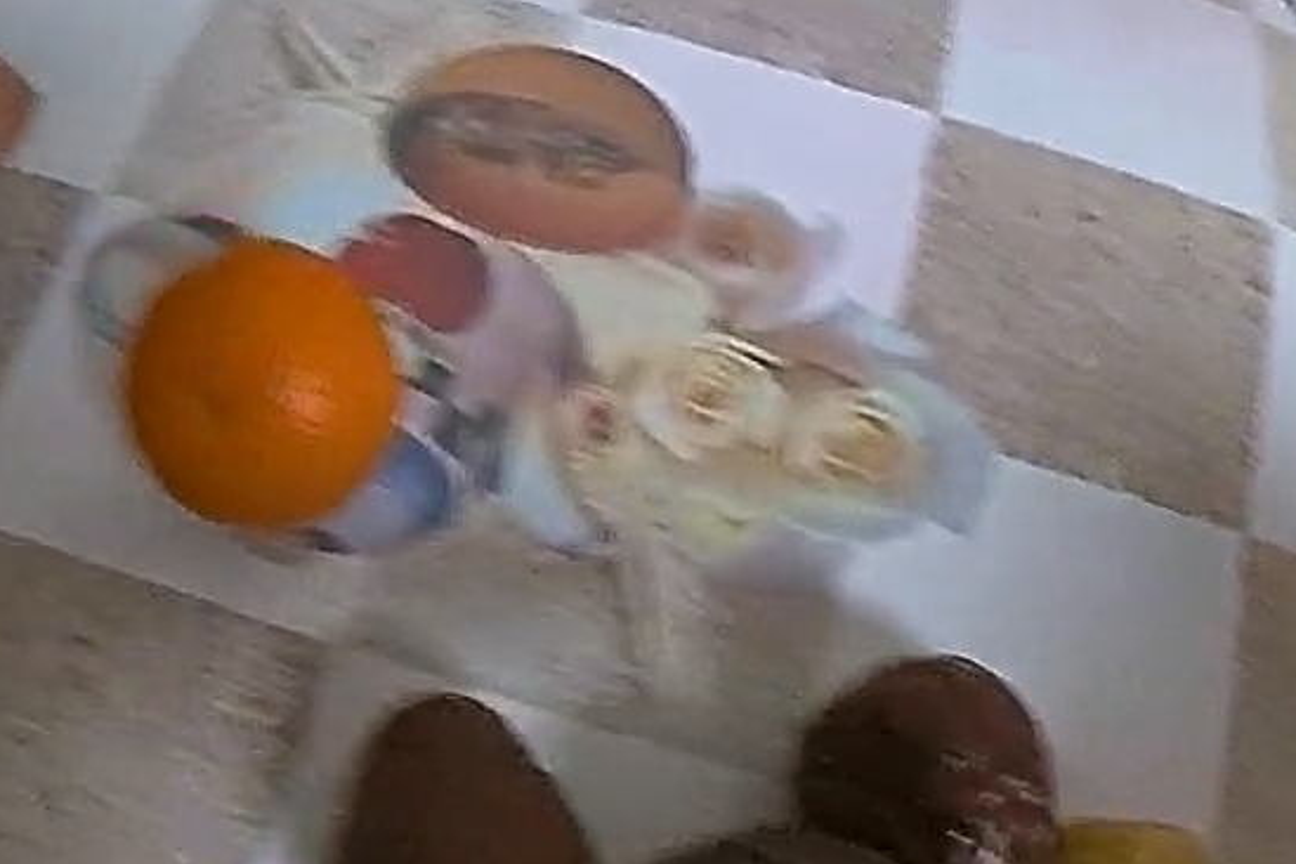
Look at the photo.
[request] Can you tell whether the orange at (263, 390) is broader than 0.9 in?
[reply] Yes
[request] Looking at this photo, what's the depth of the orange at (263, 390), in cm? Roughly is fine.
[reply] 19
